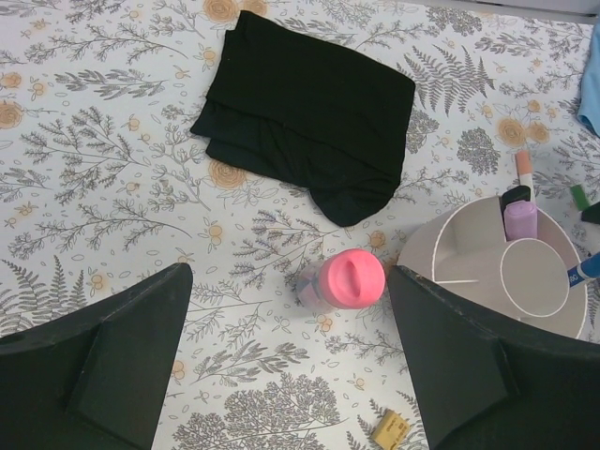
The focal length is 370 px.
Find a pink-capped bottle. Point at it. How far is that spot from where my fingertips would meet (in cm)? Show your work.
Where the fingertips would meet: pixel (289, 273), depth ~ 14.9 cm
Pink-capped bottle: pixel (353, 279), depth ~ 25.0 cm
Ahead = object depth - fingertip depth = 25.0 - 14.9 = 10.1 cm
Right of the fingertips ~ 4.3 cm
Down from the fingertips ~ 1.7 cm
Total distance = sqrt(ahead**2 + right**2 + down**2) = sqrt(10.1**2 + 4.3**2 + 1.7**2) = 11.1 cm
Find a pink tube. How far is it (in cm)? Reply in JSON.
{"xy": [520, 222], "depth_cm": 29.3}
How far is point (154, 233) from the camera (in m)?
0.36
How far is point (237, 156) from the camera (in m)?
0.38
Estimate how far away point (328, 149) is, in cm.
38.8
